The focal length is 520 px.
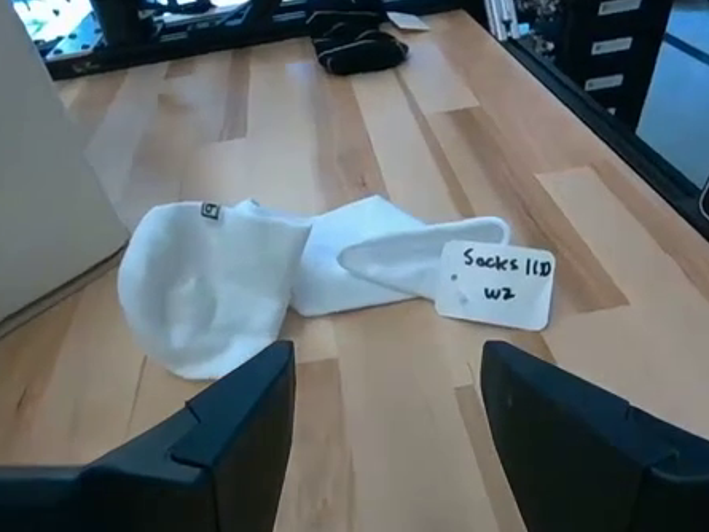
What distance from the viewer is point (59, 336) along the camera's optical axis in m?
0.252

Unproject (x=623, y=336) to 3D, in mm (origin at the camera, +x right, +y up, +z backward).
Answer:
(110, -29, -213)

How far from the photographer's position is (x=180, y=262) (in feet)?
0.694

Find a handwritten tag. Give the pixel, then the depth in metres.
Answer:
[499, 285], 0.225 metres

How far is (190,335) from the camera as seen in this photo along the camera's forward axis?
218 mm

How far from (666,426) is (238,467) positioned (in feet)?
0.189

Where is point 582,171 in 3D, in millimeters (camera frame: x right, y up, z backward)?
(133, 55, -305)

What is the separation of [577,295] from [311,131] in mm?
232

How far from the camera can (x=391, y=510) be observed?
170 mm

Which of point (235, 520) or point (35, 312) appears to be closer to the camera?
point (235, 520)

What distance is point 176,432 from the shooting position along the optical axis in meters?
0.066

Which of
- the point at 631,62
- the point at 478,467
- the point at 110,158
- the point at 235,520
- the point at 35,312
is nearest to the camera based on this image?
the point at 235,520

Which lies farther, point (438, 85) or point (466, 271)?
point (438, 85)

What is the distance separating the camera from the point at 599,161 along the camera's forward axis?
310 millimetres

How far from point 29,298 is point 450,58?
1.240 feet

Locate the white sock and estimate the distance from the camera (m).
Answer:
(225,290), 0.222 m

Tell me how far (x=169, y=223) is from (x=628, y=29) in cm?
58.2

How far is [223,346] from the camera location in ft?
0.741

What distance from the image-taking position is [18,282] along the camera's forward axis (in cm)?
25.6
